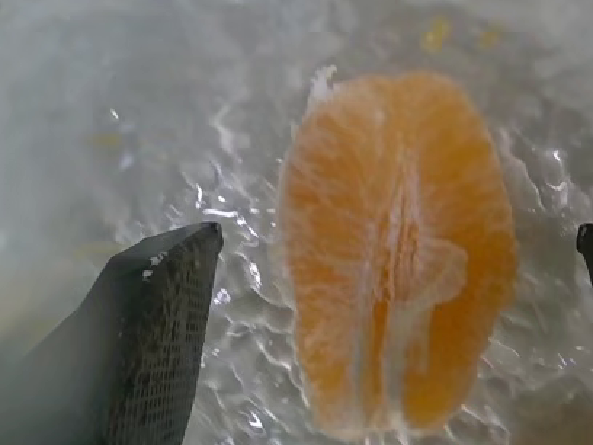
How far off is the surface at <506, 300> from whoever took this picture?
About 10.0 cm
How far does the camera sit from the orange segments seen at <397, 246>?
About 9.2 cm
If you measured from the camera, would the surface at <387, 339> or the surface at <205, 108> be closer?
The surface at <387, 339>
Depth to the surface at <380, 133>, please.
About 9.4 cm
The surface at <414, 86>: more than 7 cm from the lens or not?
Yes
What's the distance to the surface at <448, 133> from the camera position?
About 9.4 cm
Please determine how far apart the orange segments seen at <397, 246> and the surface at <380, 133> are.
About 1.9 cm
